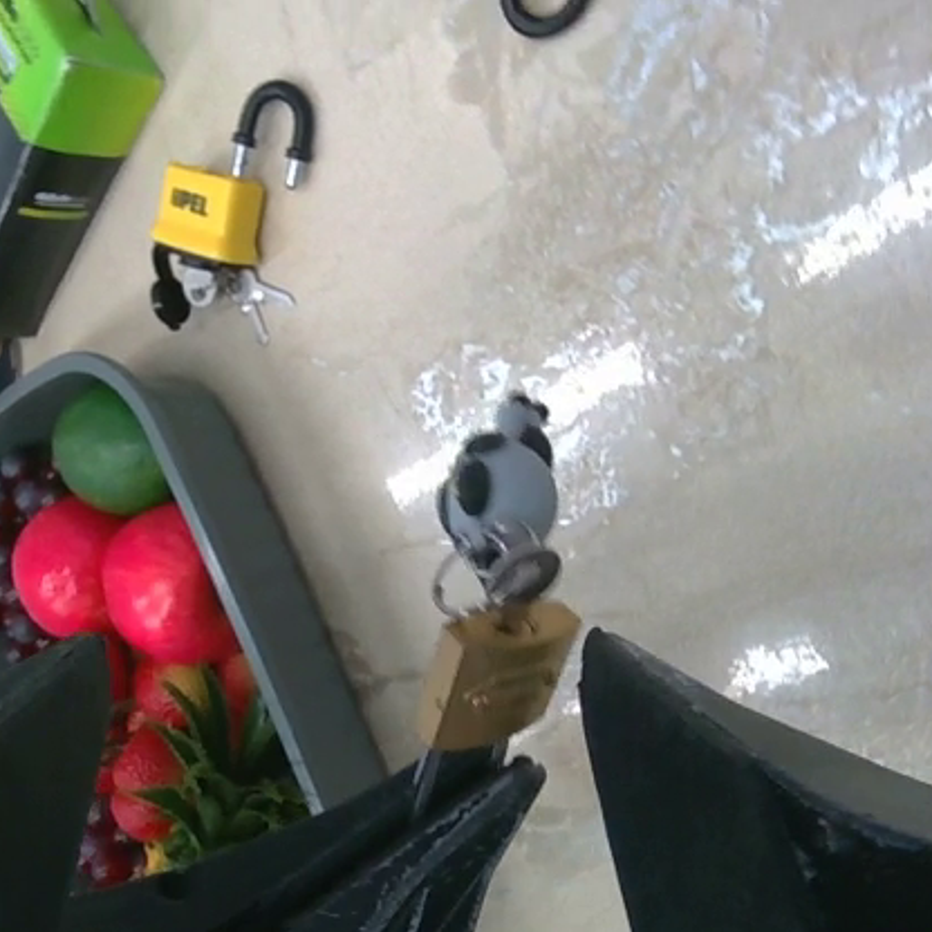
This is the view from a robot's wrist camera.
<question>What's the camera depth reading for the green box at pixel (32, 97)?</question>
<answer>38.7 centimeters</answer>
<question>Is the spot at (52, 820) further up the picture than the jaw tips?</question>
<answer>no</answer>
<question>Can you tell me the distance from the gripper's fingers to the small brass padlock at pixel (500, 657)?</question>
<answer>3.1 centimeters</answer>
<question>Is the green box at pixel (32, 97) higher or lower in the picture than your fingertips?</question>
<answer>higher</answer>
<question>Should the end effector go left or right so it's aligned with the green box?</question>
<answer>left</answer>
